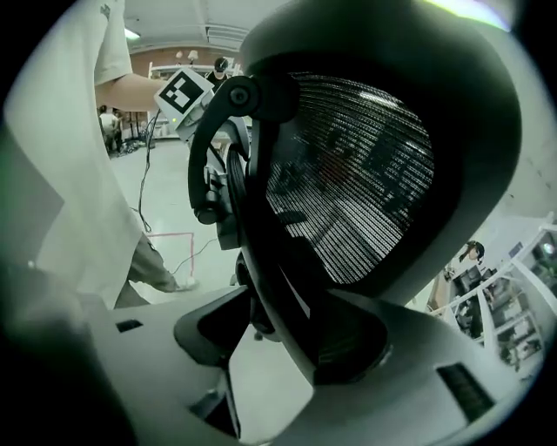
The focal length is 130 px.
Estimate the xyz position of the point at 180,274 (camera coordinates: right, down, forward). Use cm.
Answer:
(-81.3, 41.1, 89.7)

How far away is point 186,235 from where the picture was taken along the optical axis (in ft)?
3.72

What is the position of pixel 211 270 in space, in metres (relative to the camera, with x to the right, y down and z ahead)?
(-0.576, 0.390, 1.020)

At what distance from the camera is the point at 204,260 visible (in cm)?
105.2

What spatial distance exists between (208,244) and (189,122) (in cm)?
120.1

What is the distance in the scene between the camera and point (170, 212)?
4.011 feet

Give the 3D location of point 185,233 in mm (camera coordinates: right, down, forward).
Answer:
(-926, 91, 1143)

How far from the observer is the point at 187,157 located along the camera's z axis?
2.03 m

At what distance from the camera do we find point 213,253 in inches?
44.25

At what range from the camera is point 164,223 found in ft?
3.66

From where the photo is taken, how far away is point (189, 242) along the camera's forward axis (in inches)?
43.29

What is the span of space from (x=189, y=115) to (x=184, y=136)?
0.04 meters

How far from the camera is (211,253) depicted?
111.8 centimetres

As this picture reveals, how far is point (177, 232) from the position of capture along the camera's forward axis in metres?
1.12
